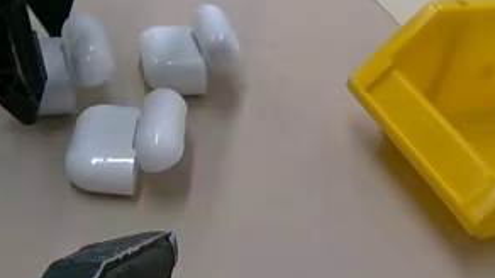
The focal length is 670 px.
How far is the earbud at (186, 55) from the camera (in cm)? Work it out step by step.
Actual span ≈ 5.1 cm
Opposite edges: (145, 74), (235, 35)
Apparent span = √((235 − 145)² + (74 − 35)²) = 98 px
Distance from the camera = focal length × actual span / apparent span = 670 × 5.1 / 98 = 34.9 cm
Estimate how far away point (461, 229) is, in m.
0.326
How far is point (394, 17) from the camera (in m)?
0.468
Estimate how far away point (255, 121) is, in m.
0.351
